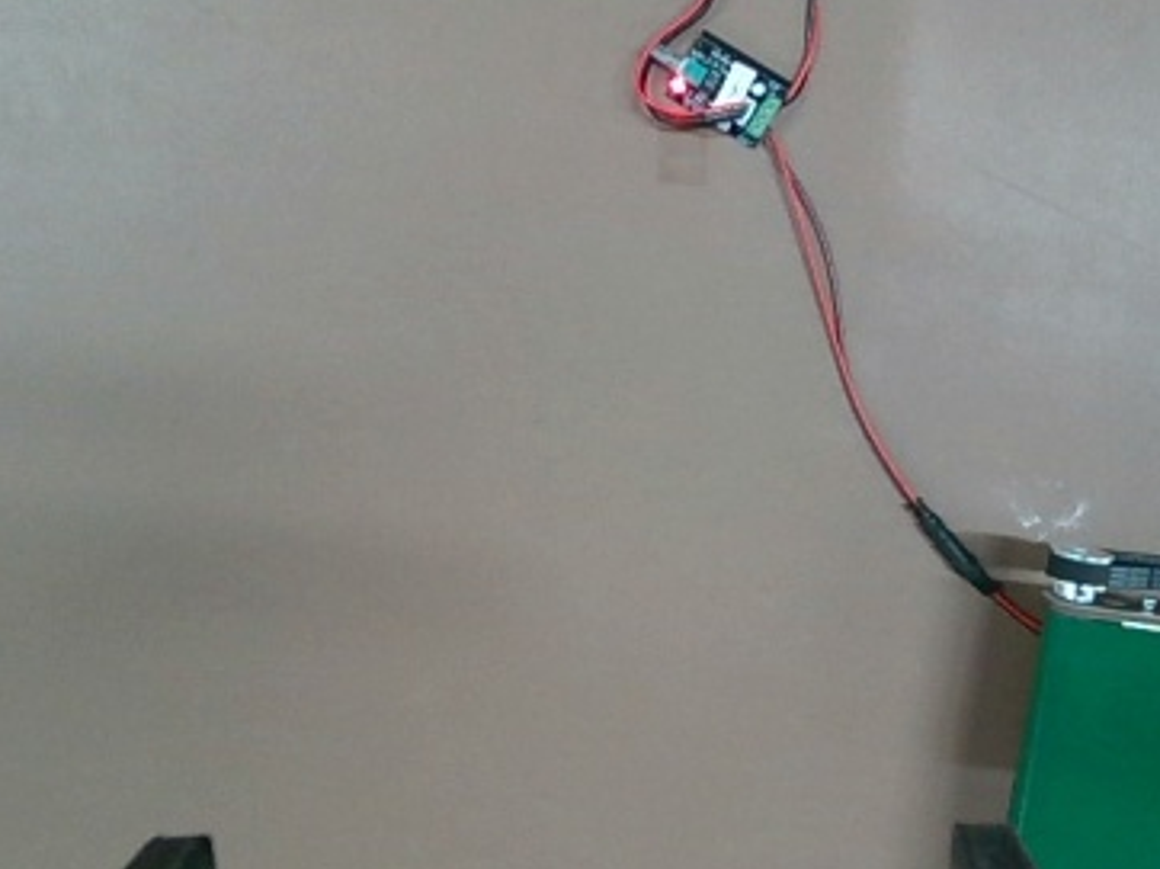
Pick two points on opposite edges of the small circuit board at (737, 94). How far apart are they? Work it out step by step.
Physical span ≈ 5.0 cm
Opposite edges: (680, 61), (774, 116)
Span in the image = √((774 - 680)² + (116 - 61)²) = 109 px
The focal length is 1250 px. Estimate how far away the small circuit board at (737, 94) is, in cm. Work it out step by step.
Depth = focal length × physical span / span in the image = 1250 × 5.0 / 109 = 57.3 cm
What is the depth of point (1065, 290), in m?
0.597
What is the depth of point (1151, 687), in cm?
54.9
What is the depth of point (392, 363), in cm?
59.3
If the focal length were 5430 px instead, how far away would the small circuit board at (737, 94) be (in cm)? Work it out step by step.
Depth = focal length × physical span / span in the image = 5430 × 5.0 / 109 = 249.1 cm
